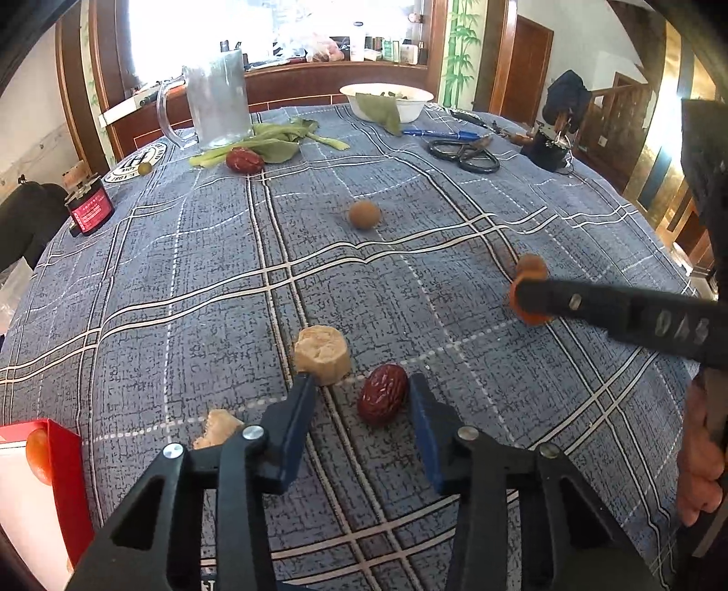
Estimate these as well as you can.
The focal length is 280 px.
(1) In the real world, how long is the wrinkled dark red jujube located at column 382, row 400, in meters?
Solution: 0.028 m
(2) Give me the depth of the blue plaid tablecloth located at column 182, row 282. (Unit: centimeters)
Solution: 16.2 cm
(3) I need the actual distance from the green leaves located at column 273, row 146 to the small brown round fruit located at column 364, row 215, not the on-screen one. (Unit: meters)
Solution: 0.171 m
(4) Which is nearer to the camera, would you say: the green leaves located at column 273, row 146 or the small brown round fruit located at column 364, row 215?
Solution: the small brown round fruit
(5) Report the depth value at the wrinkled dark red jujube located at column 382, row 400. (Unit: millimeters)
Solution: 110 mm
